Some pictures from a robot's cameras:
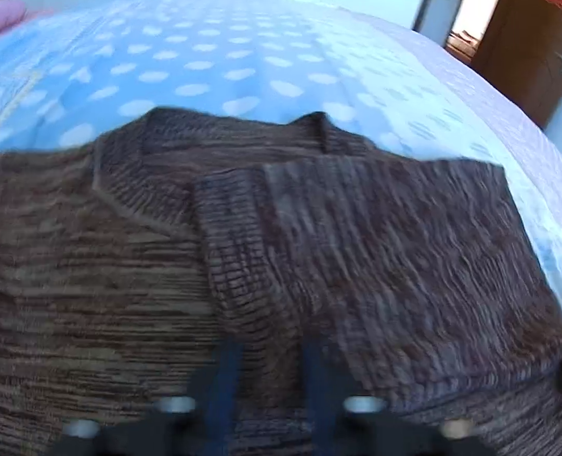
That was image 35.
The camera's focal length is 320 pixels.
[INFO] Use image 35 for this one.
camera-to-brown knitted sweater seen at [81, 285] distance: 0.12 metres
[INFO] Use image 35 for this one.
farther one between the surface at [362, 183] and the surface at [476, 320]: the surface at [362, 183]
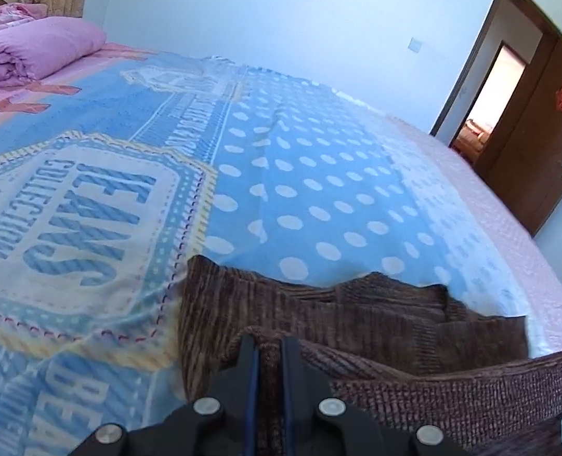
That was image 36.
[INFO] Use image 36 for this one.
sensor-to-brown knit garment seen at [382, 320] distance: 0.28 metres
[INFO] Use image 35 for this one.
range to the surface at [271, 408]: 0.10 metres
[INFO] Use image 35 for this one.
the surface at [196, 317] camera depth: 0.12 metres
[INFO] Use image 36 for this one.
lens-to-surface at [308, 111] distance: 0.80 metres
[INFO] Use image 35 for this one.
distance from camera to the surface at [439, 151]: 0.27 metres
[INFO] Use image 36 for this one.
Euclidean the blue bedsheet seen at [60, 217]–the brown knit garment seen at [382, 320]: 0.33 metres
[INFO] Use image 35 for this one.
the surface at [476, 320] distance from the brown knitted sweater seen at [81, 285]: 0.19 metres
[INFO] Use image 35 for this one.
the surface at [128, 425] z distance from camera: 0.06 metres
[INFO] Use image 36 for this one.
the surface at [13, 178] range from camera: 0.27 metres
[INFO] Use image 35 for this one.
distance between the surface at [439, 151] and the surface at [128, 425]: 0.30 metres
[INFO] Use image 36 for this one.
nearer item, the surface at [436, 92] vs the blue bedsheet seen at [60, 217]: the blue bedsheet seen at [60, 217]
